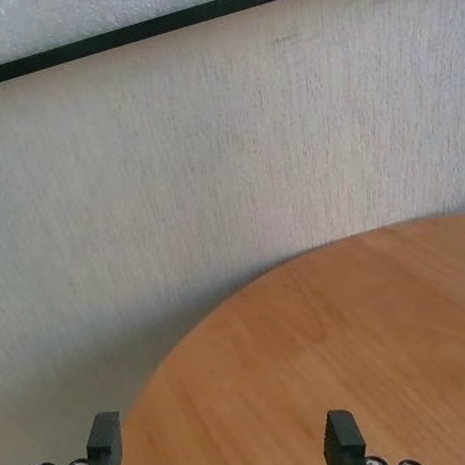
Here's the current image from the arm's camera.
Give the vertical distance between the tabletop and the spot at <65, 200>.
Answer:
Its height is 12.7 cm.
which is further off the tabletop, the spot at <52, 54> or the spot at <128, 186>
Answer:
It's the spot at <52, 54>.
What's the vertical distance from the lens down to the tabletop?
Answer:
It's 31.8 cm up.
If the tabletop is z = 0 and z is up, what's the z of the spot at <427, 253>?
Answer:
It's 0.0 cm up.
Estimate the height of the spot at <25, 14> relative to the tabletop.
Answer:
Its height is 27.8 cm.
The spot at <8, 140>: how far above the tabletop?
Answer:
It's 19.3 cm up.
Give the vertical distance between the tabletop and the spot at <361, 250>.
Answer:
It's 0.0 cm up.
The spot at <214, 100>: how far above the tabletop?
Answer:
It's 17.4 cm up.
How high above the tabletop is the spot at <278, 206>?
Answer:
It's 5.7 cm up.
